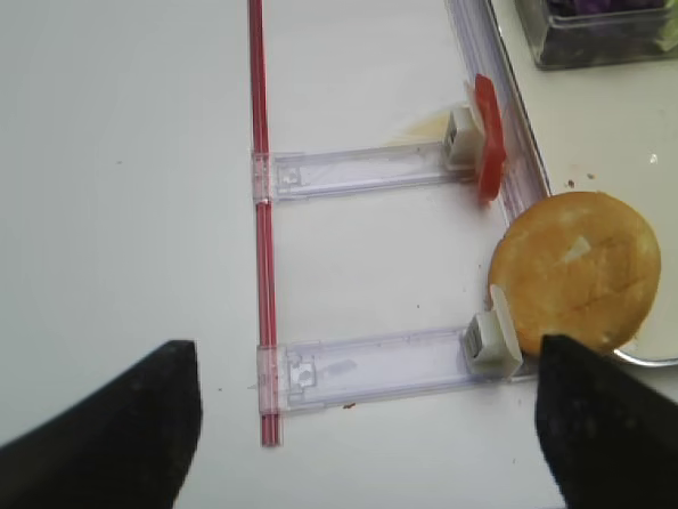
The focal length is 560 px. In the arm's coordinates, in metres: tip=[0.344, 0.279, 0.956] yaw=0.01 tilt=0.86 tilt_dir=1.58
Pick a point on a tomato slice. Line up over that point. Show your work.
Tomato slice: pixel (492, 162)
Going straight down, the gripper lands at: (368, 475)
Error right in the image: about 0.076 m
Error up in the image: about 0.165 m
Image right, in the arm's axes = (cos(yaw), sin(yaw)) = (cos(0.01), sin(0.01)) = (1.000, 0.010)
Image up, in the arm's axes = (-sin(yaw), cos(yaw)) = (-0.010, 1.000)
Move = error right * image right + error up * image up = 0.076 * (1.000, 0.010) + 0.165 * (-0.010, 1.000) = (0.074, 0.166) m
New position = tip + move = (0.344, 0.279) + (0.074, 0.166) = (0.418, 0.445) m
Length of the move = sqrt(0.074^2 + 0.166^2) = 0.182 m
Lined up before moving (within 0.02 m)? 0.182 >= 0.02, so no
